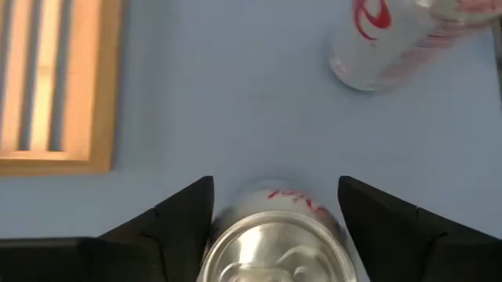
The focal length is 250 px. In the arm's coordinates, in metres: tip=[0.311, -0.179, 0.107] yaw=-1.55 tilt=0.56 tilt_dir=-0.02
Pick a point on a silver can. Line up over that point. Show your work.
Silver can: pixel (274, 247)
Where the gripper would land: (263, 192)
Offset right in the image ~ -0.004 m
Offset up in the image ~ -0.021 m
Image right, in the arm's axes = (cos(yaw), sin(yaw)) = (cos(-1.55), sin(-1.55)) = (0.021, -1.000)
Image up, in the arm's axes = (-sin(yaw), cos(yaw)) = (1.000, 0.021)
Move = offset right * image right + offset up * image up = -0.004 * (0.021, -1.000) + (-0.021) * (1.000, 0.021) = (-0.021, 0.004) m
Goal = tip + move = (0.311, -0.179) + (-0.021, 0.004) = (0.290, -0.175) m
Length of the move = sqrt((-0.021)**2 + 0.004**2) = 0.021 m
Already lined up (within 0.02 m)? 0.021 >= 0.02, so no
